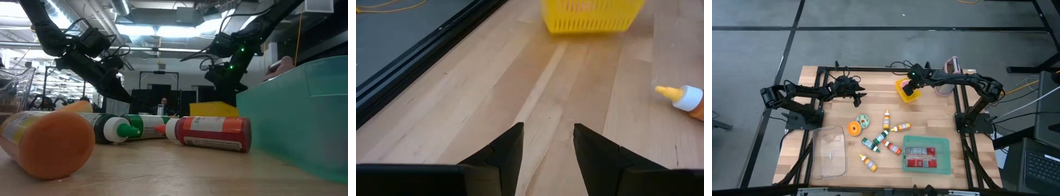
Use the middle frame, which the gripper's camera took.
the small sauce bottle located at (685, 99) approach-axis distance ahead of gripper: 84 mm
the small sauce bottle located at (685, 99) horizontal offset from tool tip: right by 158 mm
